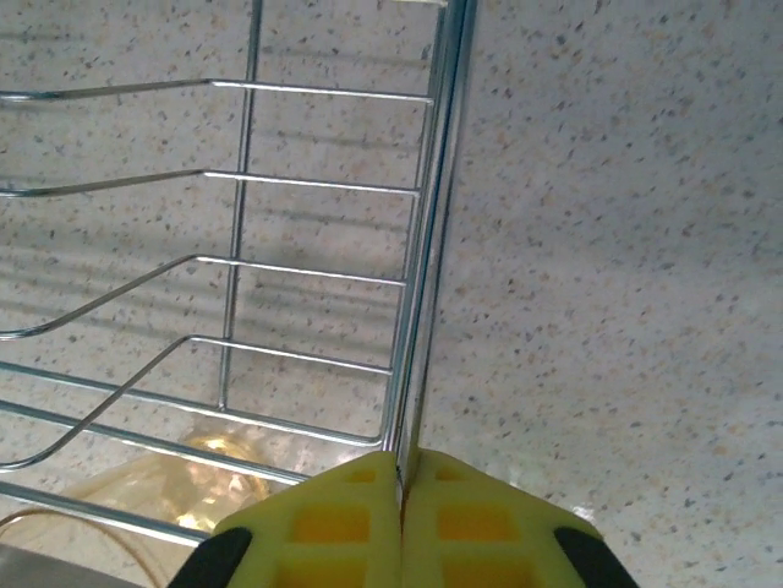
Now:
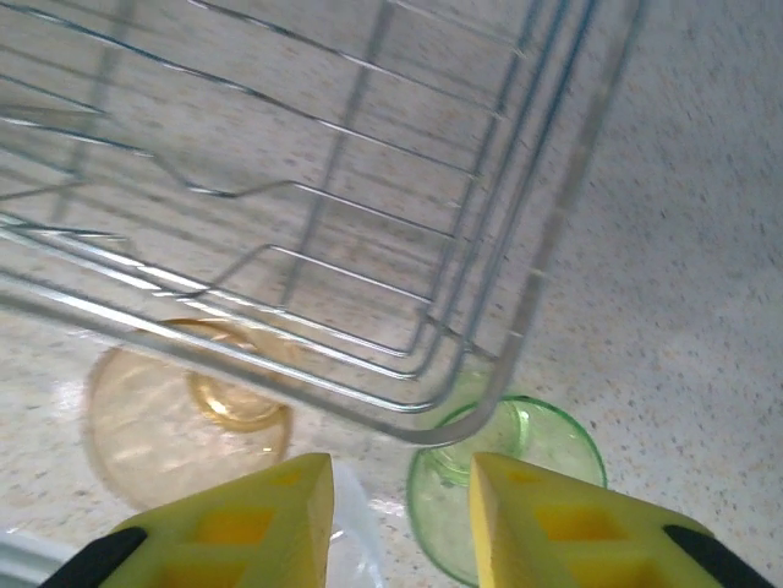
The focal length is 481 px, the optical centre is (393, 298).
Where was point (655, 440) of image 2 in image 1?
[738, 552]
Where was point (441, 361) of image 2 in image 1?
hidden
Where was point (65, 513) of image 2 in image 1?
out of view
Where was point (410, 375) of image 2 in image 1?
hidden
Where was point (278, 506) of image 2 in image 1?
on the gripper
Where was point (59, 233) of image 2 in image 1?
out of view
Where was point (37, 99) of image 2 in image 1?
out of view
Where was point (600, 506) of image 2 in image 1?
on the gripper
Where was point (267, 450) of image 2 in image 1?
hidden
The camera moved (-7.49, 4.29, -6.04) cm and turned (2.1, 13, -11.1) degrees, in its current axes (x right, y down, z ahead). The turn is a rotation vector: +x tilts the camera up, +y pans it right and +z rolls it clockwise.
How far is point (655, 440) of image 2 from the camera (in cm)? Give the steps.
Same point in image 1: (738, 552)
Lens distortion: small
Corrected for the turn = (738, 552) rotated by (-2.1, -13, 11.1) degrees = (550, 592)
Parallax in y = 592 - 440 = 152 px
Pixels from centre = 592 - 298 = 294 px
Depth = (focal length · move down - pixels from centre · move ahead) / parallax = (481 · 4.29 - 294 · (-6.04)) / 152 = (2063.49 - (-1775.76)) / 152 = 3839.25 / 152 = 25.3 cm
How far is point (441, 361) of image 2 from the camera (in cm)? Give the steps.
Same point in image 1: hidden, so can't triangulate
Estimated depth ≈ 24.8 cm
